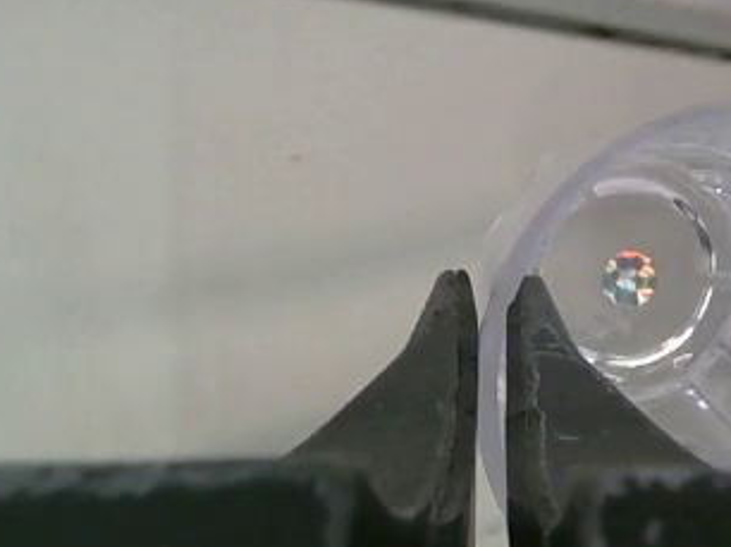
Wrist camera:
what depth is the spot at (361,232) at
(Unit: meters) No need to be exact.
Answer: The depth of the spot at (361,232) is 0.39 meters.
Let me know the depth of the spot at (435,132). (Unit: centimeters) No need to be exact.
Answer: In camera coordinates, the spot at (435,132) has a depth of 41 centimeters.
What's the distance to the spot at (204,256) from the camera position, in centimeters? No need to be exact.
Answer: The range from the camera to the spot at (204,256) is 35 centimeters.
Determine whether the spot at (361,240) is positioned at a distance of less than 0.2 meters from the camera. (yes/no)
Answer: No.
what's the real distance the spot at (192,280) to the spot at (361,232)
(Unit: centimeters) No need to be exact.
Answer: The segment joining the spot at (192,280) and the spot at (361,232) has a length of 7 centimeters.
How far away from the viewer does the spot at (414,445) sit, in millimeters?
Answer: The spot at (414,445) is at a depth of 83 millimeters.
